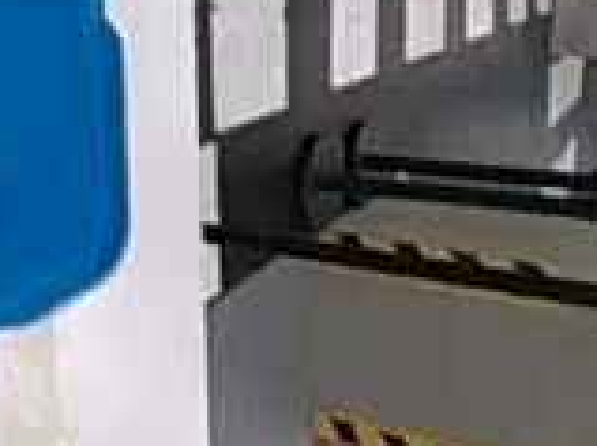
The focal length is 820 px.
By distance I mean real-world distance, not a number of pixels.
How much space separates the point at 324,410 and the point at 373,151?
37.58 inches

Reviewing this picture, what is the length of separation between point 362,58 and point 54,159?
2.561 meters

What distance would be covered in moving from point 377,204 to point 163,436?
2.380 m

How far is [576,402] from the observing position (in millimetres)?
2418

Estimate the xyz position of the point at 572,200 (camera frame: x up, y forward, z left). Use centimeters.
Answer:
(6.7, 231.0, -76.9)

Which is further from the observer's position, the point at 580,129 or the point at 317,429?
the point at 580,129

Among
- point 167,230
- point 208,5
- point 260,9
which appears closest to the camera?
point 167,230

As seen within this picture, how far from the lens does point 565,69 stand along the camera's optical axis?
7055 mm

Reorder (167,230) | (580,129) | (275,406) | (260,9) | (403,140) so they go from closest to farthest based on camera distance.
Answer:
(167,230) < (260,9) < (275,406) < (403,140) < (580,129)

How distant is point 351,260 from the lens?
1.768 metres

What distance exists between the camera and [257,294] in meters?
2.362

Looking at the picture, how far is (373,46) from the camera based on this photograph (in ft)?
9.672

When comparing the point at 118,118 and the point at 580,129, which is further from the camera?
the point at 580,129

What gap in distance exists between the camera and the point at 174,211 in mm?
572

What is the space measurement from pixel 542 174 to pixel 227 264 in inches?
39.60

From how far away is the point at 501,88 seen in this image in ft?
16.010

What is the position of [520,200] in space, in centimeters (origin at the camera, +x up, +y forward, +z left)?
(6.9, 238.8, -64.3)

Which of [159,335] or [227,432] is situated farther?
[227,432]

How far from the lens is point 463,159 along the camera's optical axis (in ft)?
14.087

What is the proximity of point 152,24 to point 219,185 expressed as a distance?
158.3cm

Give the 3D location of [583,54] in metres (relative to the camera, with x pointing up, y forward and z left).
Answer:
(1.397, 6.647, -2.343)

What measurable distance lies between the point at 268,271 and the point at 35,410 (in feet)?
6.355

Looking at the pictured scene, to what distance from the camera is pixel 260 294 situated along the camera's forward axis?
7.856ft
